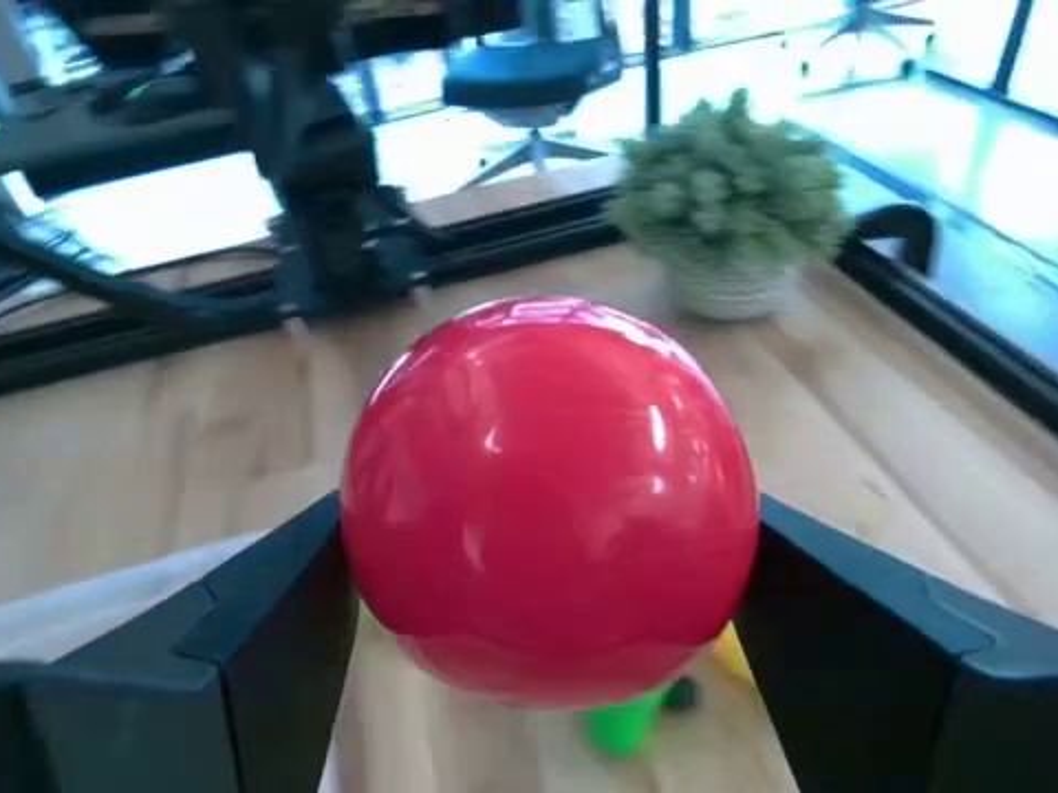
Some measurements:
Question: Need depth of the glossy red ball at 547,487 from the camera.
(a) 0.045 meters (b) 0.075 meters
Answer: (b) 0.075 meters

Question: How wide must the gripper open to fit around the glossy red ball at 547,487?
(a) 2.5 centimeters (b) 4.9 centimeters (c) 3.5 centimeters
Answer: (b) 4.9 centimeters

